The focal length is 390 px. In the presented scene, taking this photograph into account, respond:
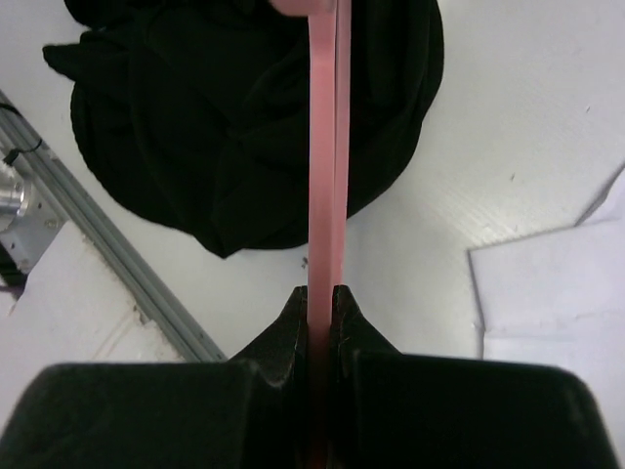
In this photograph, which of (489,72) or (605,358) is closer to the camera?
(605,358)

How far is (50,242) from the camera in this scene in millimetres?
409

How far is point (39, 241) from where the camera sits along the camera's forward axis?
0.412 meters

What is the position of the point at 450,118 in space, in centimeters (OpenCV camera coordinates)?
(10.1, -8.9, 28.8)

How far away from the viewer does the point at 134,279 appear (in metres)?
0.379

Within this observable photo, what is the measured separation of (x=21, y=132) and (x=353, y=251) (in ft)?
1.370

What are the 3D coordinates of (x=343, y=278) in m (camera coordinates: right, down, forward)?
(0.021, 0.034, 0.312)

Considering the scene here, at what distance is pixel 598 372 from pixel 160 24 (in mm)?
414

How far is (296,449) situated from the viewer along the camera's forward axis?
0.207 feet

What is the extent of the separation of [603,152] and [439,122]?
110mm

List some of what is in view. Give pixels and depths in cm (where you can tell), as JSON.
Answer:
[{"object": "shirt", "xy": [215, 117], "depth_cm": 30.0}, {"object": "metal rail", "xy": [98, 225], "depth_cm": 39.8}, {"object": "hanger bar", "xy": [325, 147]}]

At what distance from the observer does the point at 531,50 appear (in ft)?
0.892

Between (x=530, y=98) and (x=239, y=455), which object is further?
(x=530, y=98)

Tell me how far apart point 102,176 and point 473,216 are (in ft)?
1.159

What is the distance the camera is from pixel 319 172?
0.104m

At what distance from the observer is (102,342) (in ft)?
1.263

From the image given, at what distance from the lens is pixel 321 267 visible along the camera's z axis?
0.105 m

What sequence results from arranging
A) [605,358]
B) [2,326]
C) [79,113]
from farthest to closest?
[2,326] > [79,113] > [605,358]
